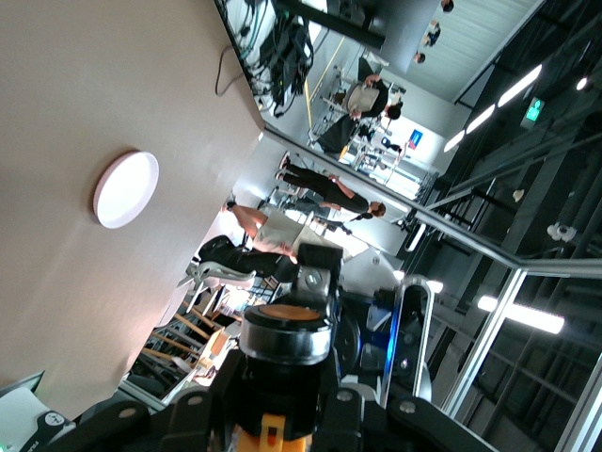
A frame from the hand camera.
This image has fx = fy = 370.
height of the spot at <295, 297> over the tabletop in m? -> Its height is 0.459 m.
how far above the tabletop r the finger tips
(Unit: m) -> The tips are 0.469 m up.
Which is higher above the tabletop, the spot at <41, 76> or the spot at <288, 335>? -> The spot at <288, 335> is higher.
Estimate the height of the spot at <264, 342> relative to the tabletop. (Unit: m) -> It's 0.458 m up.
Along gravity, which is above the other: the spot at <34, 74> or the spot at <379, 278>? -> The spot at <379, 278> is higher.
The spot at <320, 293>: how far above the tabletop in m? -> Its height is 0.475 m.
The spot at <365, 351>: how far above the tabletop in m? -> Its height is 0.535 m.
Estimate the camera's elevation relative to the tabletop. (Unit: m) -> It's 0.462 m up.
